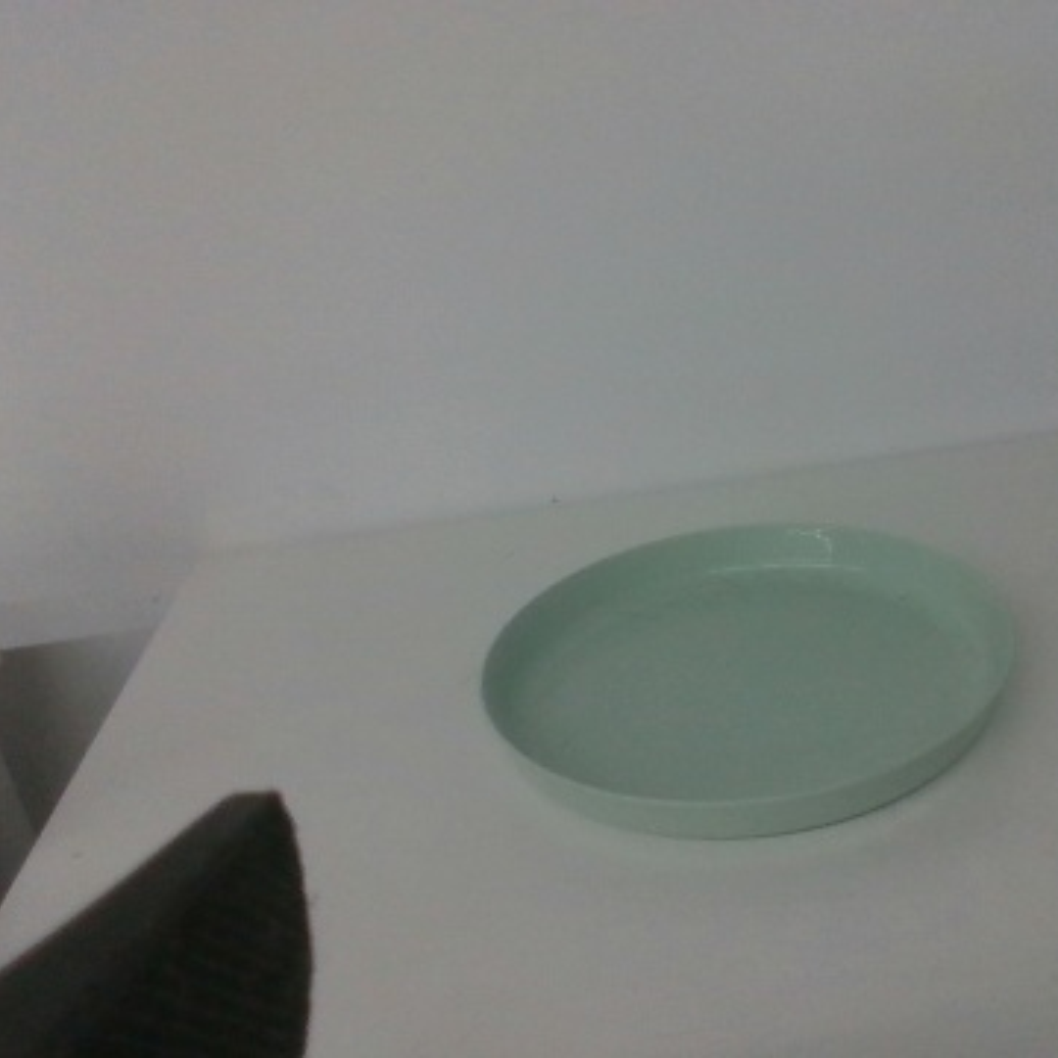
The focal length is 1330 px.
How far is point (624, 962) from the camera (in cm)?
34.7
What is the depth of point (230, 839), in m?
0.103
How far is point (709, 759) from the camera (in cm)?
42.3
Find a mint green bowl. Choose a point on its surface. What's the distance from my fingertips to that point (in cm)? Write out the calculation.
Where the fingertips would meet: pixel (735, 855), depth ≈ 11.9 cm
Mint green bowl: pixel (747, 677), depth ≈ 46.8 cm
Ahead = object depth - fingertip depth = 46.8 - 11.9 = 34.9 cm
Right of the fingertips ≈ 1.6 cm
Down from the fingertips ≈ 2.1 cm
Straight-line distance = sqrt(ahead^2 + right^2 + down^2) = sqrt(34.9^2 + 1.6^2 + 2.1^2) = 35.0 cm
